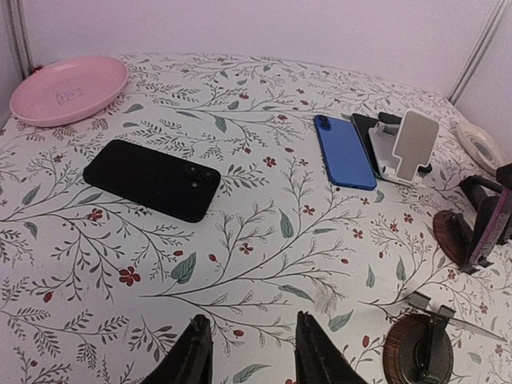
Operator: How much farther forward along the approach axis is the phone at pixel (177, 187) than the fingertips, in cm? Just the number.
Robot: 18.4
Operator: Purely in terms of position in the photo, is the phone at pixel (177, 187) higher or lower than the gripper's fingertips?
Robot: Higher
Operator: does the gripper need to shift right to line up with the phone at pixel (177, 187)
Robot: No
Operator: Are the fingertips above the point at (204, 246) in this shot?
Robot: No
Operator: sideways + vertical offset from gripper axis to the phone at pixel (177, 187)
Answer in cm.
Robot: 8.0 to the left, then 3.0 down
